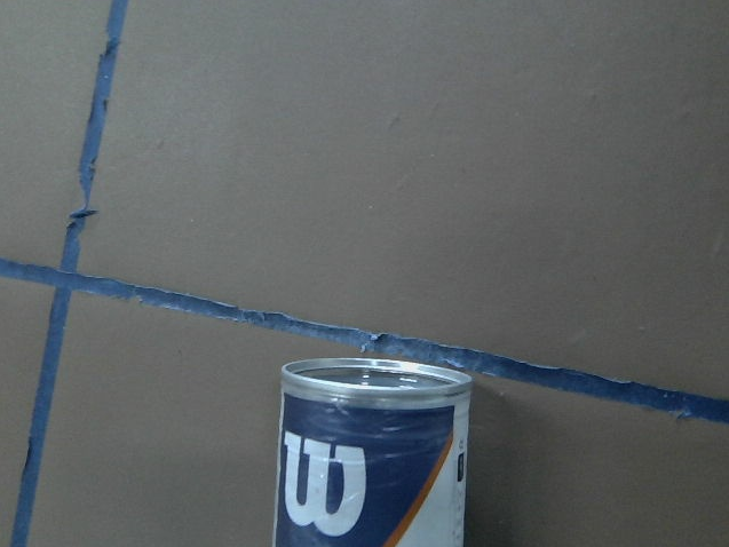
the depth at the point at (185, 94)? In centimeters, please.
~27.9 cm
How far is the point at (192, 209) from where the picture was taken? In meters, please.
~0.274 m
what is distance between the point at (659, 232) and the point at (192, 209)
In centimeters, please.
~22.1 cm
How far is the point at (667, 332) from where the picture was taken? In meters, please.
~0.228 m
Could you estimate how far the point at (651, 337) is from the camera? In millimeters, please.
~229 mm
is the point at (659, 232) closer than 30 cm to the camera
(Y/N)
Y
